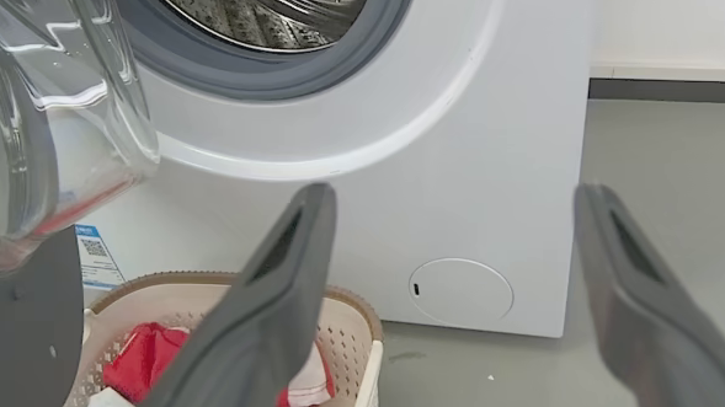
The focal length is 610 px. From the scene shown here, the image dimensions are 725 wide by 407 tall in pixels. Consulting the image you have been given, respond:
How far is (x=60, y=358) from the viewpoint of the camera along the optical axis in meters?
0.32

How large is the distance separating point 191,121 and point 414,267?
270 mm

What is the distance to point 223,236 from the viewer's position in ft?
2.29

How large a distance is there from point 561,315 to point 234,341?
614mm

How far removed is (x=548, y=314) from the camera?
64.6 centimetres

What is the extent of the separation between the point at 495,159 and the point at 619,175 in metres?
0.48

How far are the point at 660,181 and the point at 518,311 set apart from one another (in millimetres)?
412

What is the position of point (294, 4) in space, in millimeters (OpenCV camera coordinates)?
(-102, -300, 914)

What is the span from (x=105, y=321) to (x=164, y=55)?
26.8 centimetres

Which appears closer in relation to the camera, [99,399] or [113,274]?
[99,399]

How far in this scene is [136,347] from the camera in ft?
2.07

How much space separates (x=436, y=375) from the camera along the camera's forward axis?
69.5 centimetres

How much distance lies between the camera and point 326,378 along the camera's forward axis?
0.63 m

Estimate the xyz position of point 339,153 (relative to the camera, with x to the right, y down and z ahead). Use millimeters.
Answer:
(-23, -50, 593)

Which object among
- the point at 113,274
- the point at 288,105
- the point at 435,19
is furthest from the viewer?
the point at 113,274

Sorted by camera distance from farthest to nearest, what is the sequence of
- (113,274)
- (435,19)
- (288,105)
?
(113,274)
(288,105)
(435,19)

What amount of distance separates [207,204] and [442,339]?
311 millimetres

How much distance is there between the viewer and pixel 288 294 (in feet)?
0.30

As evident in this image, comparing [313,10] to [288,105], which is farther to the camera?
[313,10]

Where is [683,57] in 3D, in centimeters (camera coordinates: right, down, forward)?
(56.7, -26.0, 100.0)

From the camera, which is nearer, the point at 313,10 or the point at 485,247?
the point at 485,247

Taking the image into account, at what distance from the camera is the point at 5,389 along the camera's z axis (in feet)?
0.90

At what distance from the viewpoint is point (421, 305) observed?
0.69m
